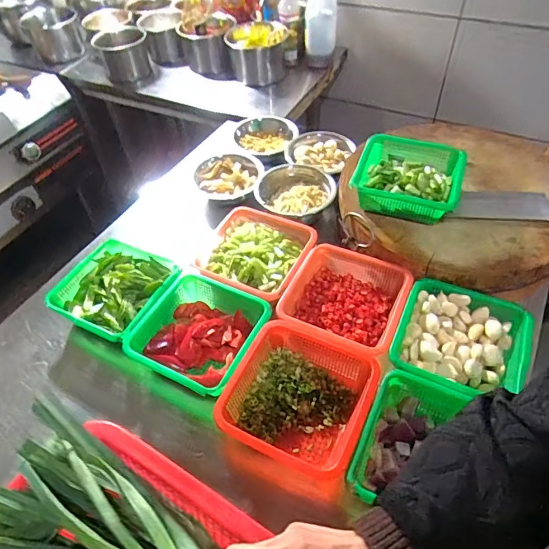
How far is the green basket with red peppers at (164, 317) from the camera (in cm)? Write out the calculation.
Edges: (226, 284), (164, 377)
True span ≈ 17.1 cm
Span in the image = sqrt((226 - 164)^2 + (377 - 284)^2) = 112 px
Focal length ≈ 420 px
Distance = focal length * true span / span in the image = 420 * 17.1 / 112 = 64.1 cm
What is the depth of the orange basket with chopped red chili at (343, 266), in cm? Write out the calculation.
Edges: (291, 279), (400, 319)
True span ≈ 18.6 cm
Span in the image = sqrt((400 - 291)^2 + (319 - 279)^2) = 116 px
Distance = focal length * true span / span in the image = 420 * 18.6 / 116 = 67.3 cm
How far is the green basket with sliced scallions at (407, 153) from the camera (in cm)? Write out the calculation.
Edges: (354, 170), (462, 191)
True span ≈ 19.3 cm
Span in the image = sqrt((462 - 354)^2 + (191 - 170)^2) = 110 px
Distance = focal length * true span / span in the image = 420 * 19.3 / 110 = 73.7 cm
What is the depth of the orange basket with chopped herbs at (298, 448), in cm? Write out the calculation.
Edges: (230, 378), (361, 431)
True span ≈ 19.7 cm
Span in the image = sqrt((361 - 230)^2 + (431 - 378)^2) = 141 px
Distance = focal length * true span / span in the image = 420 * 19.7 / 141 = 58.7 cm
